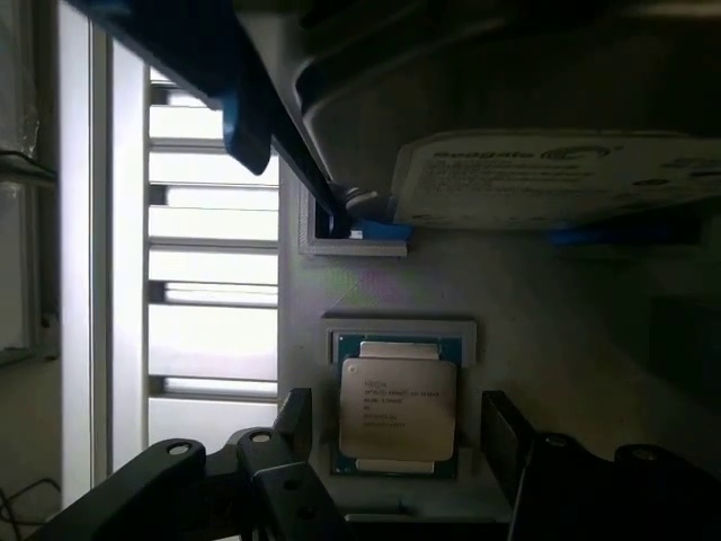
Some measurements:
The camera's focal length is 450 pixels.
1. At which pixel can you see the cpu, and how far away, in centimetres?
(398, 408), 16.1cm
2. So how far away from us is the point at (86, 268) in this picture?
18.2cm
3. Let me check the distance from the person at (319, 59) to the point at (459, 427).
I can't answer that: there isn't a person in the photo.
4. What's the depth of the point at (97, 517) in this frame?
7.1cm
